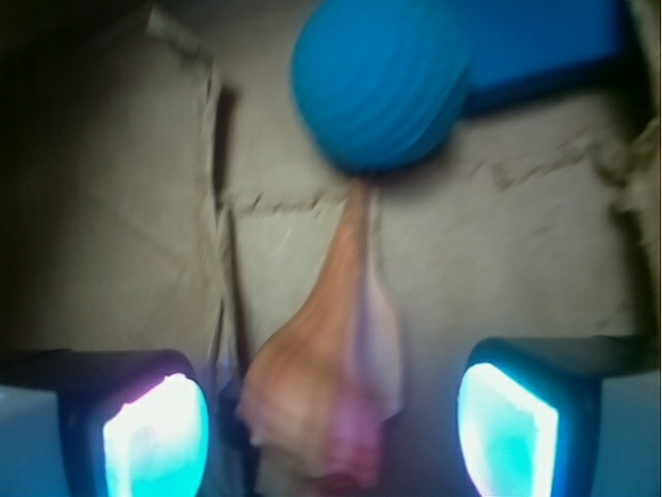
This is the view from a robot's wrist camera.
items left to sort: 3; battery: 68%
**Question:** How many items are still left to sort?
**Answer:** 3 items

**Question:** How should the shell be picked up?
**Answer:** Gently, with a light grip.

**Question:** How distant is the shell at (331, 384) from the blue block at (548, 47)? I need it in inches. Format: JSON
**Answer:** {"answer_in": 3.8}

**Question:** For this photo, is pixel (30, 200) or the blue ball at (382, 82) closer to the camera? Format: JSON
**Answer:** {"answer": "blue ball at (382, 82)"}

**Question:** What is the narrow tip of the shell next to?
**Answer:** The narrow tip of the shell is next to the blue ball.

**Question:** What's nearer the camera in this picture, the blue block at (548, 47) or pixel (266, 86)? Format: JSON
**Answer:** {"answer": "blue block at (548, 47)"}

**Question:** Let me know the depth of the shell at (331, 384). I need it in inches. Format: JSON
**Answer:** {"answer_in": 2.6}

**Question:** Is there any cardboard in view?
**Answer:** Yes, there is.

